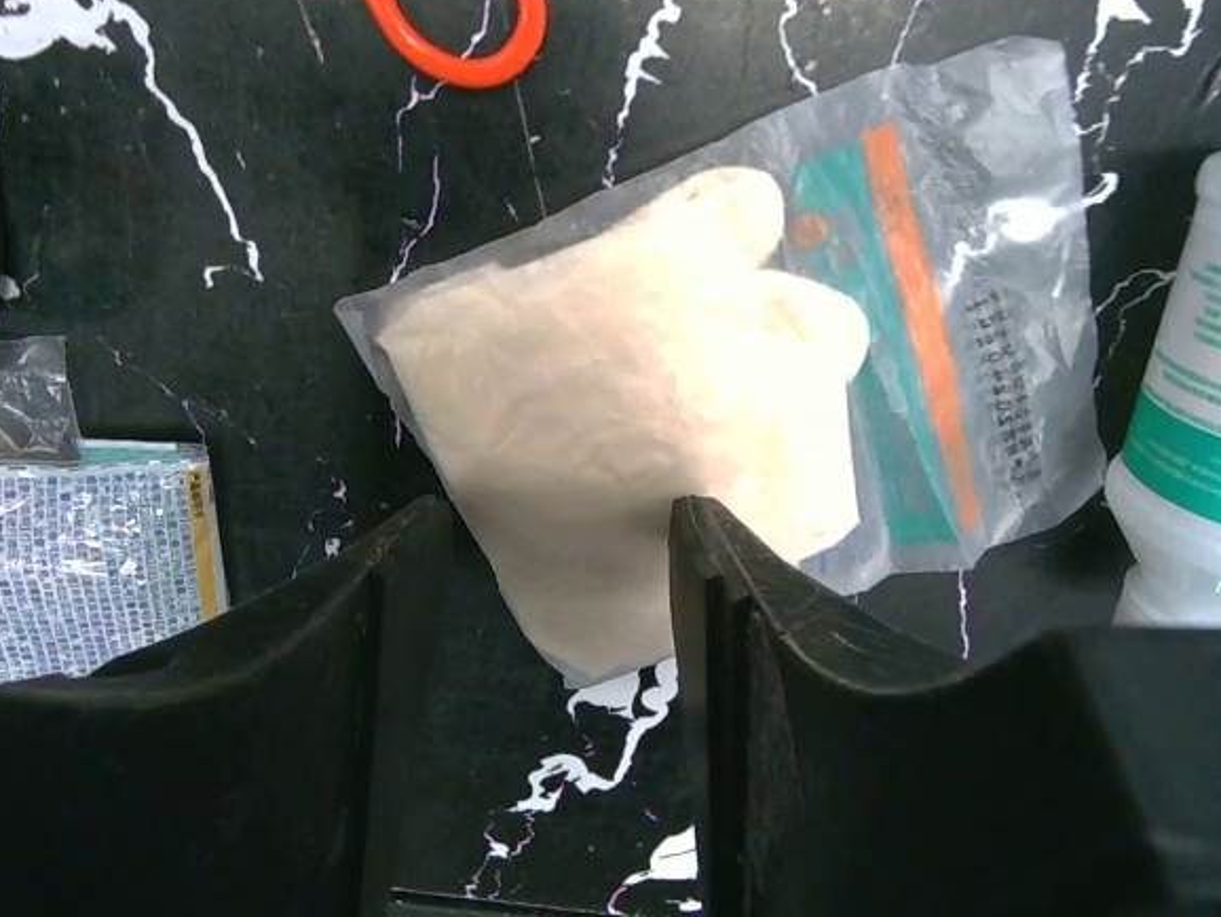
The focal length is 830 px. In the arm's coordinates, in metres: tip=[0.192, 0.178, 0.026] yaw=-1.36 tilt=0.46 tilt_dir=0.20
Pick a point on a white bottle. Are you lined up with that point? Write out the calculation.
White bottle: pixel (1190, 489)
Where the gripper would land: (558, 511)
Gap right in the picture ~ 0.106 m
Gap up in the picture ~ 0.011 m
Picture right, in the arm's axes = (cos(yaw), sin(yaw)) = (cos(-1.36), sin(-1.36)) = (0.209, -0.978)
Picture up, in the arm's axes = (-sin(yaw), cos(yaw)) = (0.978, 0.209)
Move = gap right * picture right + gap up * picture up = 0.106 * (0.209, -0.978) + 0.011 * (0.978, 0.209) = (0.033, -0.101) m
New position = tip + move = (0.192, 0.178) + (0.033, -0.101) = (0.225, 0.077) m
Length of the move = sqrt(0.033**2 + (-0.101)**2) = 0.106 m
Lined up (within 0.02 m)? 0.106 >= 0.02, so no
